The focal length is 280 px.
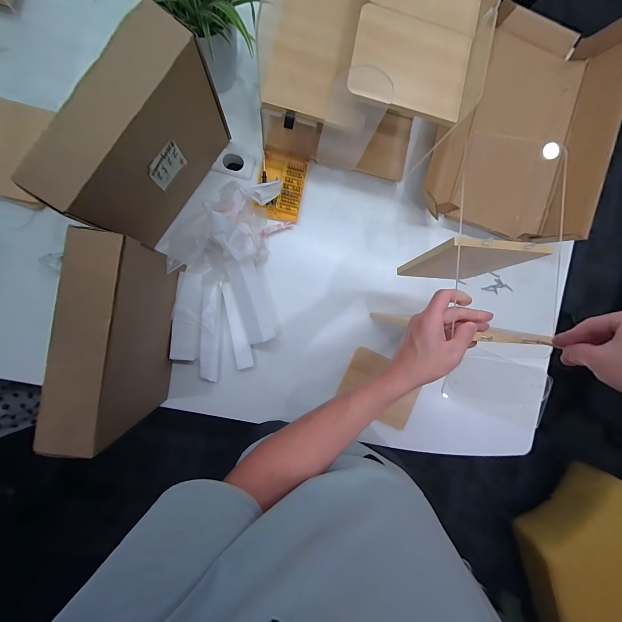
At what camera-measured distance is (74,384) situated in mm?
466

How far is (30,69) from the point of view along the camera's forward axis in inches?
22.78

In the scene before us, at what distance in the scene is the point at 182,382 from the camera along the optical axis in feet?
2.277

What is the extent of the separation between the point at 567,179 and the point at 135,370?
1.058m

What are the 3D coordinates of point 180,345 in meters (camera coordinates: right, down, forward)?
(-0.303, 0.081, 0.648)

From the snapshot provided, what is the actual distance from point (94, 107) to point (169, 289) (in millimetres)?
318

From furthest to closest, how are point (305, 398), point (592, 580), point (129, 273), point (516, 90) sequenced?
point (592, 580)
point (516, 90)
point (305, 398)
point (129, 273)

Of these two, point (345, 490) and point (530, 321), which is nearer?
point (345, 490)

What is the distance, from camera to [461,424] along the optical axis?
759 mm

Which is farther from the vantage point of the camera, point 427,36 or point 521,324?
point 521,324

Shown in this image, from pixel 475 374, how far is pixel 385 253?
415 millimetres

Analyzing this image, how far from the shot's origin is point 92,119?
0.434m

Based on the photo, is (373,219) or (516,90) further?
(516,90)

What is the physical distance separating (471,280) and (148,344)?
779 mm

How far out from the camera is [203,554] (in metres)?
0.232

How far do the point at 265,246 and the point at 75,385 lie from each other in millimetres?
452

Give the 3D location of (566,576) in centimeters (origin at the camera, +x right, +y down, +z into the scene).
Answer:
(113.7, 118.3, 124.7)

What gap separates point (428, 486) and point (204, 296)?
1535 millimetres

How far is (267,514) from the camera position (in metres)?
0.284

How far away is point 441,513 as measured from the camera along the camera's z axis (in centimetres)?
146.5

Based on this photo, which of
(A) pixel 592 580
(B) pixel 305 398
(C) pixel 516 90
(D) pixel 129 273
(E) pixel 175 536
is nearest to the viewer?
(E) pixel 175 536

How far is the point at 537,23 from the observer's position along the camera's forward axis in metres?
0.732

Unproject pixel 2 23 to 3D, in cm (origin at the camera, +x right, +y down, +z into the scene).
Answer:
(-62.3, -58.0, 56.6)
